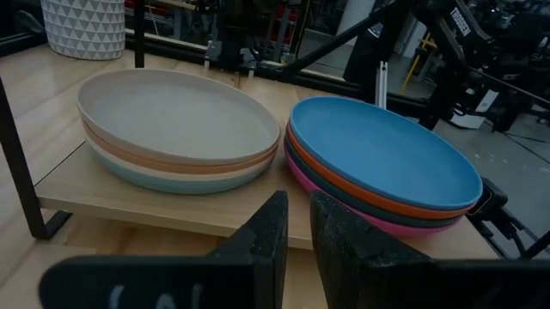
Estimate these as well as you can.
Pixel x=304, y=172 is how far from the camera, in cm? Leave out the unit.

25.8

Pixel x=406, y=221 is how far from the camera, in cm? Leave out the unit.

22.7

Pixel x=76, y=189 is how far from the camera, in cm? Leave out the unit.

22.1

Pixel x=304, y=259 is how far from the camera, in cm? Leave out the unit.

26.6

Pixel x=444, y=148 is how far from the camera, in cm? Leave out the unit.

33.3

